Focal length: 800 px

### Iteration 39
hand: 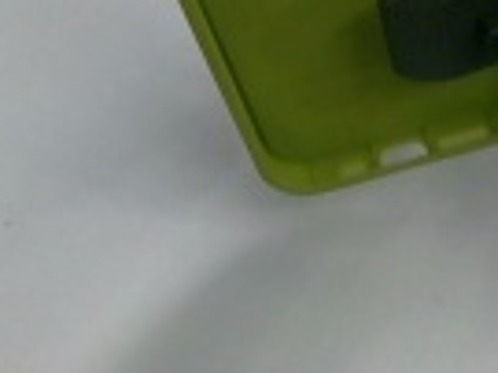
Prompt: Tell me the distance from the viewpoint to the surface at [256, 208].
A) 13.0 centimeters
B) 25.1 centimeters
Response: B) 25.1 centimeters


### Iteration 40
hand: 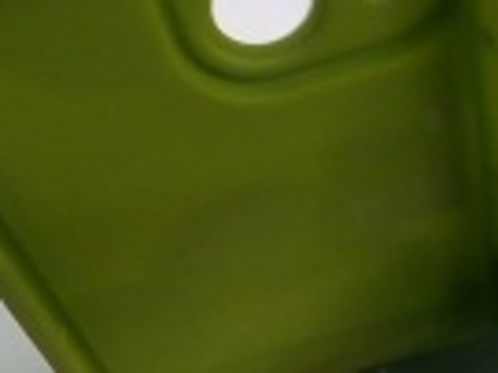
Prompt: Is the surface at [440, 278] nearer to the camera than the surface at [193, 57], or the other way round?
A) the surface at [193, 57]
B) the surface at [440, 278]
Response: A) the surface at [193, 57]

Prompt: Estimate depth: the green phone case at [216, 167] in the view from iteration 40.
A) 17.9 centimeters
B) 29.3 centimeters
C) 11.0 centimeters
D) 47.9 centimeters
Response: C) 11.0 centimeters

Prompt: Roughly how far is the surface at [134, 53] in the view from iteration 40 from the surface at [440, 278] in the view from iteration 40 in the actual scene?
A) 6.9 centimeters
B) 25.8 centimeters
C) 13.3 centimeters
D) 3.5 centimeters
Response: A) 6.9 centimeters

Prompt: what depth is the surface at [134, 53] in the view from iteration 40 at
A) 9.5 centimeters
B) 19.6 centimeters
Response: A) 9.5 centimeters

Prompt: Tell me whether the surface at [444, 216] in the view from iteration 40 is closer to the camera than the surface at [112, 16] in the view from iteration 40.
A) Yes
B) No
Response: B) No

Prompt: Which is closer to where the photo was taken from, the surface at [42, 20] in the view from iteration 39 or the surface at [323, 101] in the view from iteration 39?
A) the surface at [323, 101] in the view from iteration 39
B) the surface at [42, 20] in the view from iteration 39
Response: A) the surface at [323, 101] in the view from iteration 39

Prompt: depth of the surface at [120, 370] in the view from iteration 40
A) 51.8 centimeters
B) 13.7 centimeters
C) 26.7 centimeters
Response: B) 13.7 centimeters

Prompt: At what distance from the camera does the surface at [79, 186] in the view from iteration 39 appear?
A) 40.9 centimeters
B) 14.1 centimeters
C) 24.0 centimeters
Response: C) 24.0 centimeters

